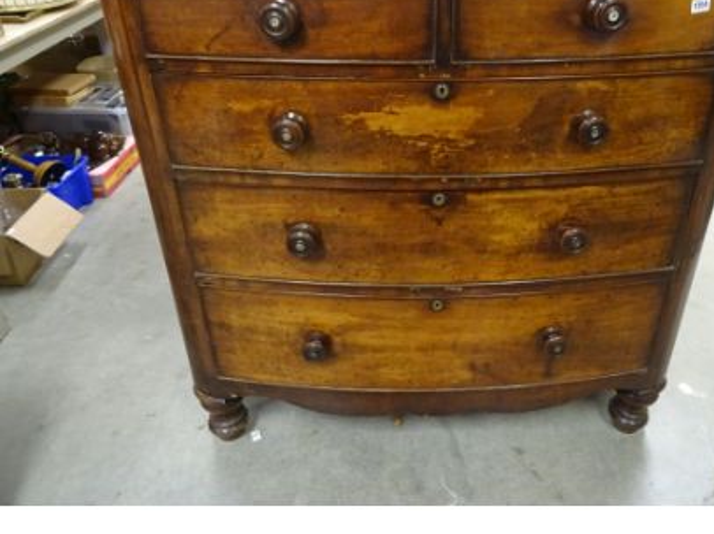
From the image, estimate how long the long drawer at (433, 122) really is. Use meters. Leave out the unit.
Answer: 0.86
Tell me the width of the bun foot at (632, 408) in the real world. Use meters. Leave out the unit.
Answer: 0.09
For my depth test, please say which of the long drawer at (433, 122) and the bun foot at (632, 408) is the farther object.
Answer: bun foot
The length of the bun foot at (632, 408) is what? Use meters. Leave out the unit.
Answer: 0.14
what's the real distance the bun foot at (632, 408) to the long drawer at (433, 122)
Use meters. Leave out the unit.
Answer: 0.85
